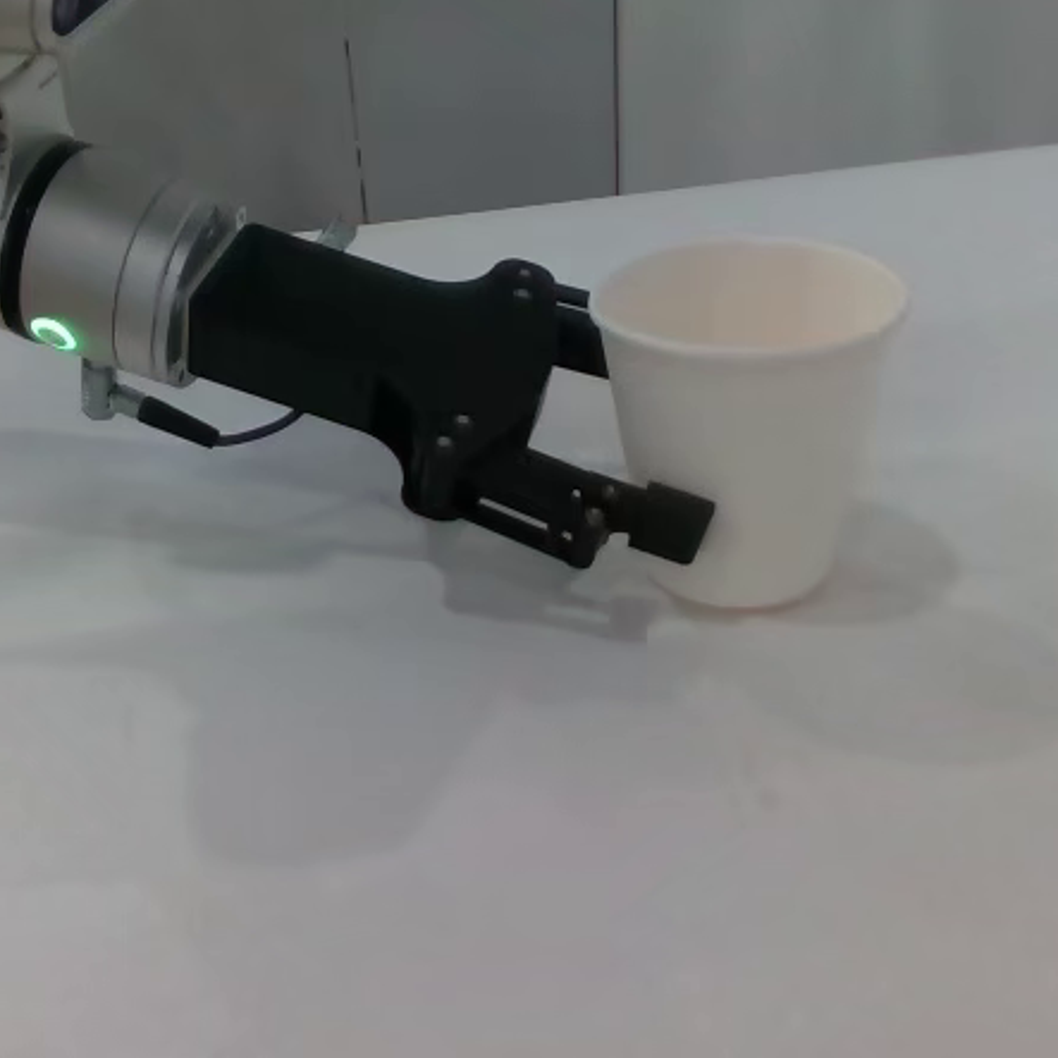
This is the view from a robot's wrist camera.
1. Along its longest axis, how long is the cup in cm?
10.1 cm.
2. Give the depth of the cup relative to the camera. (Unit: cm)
35.0 cm.
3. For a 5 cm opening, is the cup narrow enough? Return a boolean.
False
